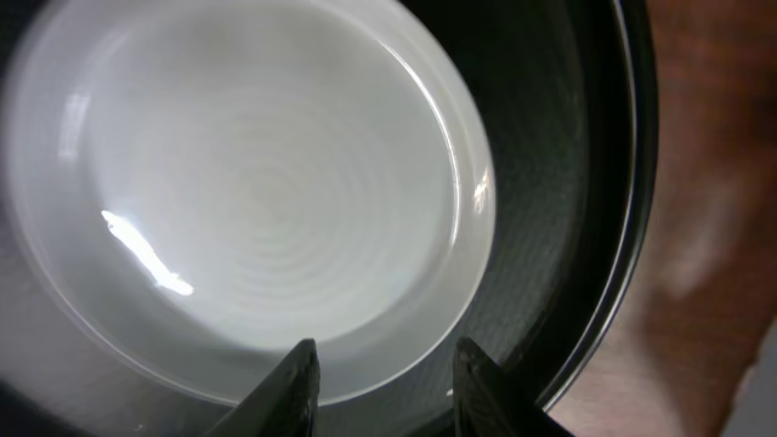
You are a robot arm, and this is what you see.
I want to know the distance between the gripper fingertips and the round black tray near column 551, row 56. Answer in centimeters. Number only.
13.0

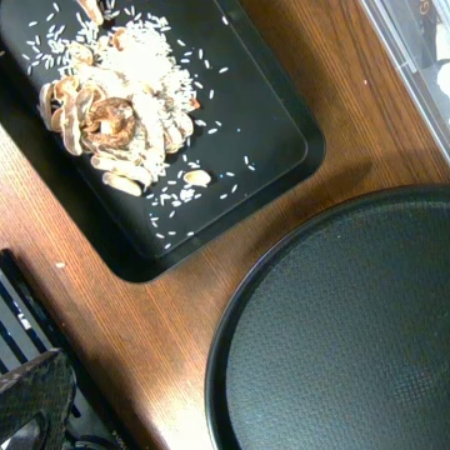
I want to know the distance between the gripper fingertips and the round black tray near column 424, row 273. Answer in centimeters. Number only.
27.9

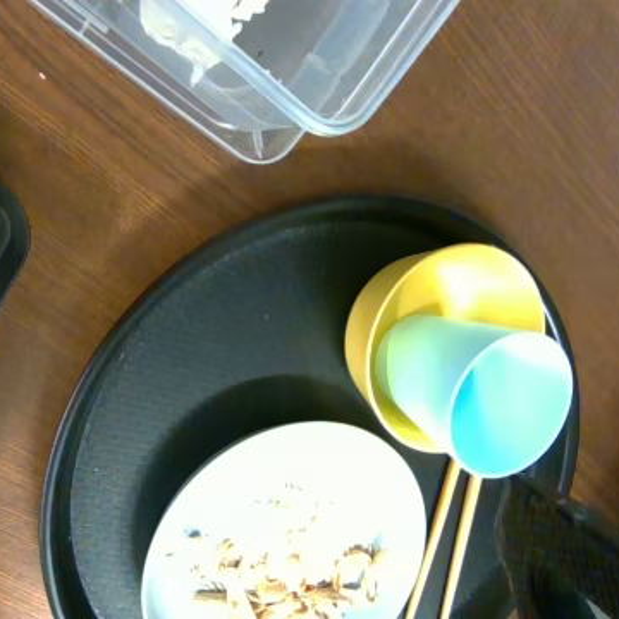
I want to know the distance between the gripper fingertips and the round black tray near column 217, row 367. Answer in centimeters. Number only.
22.5

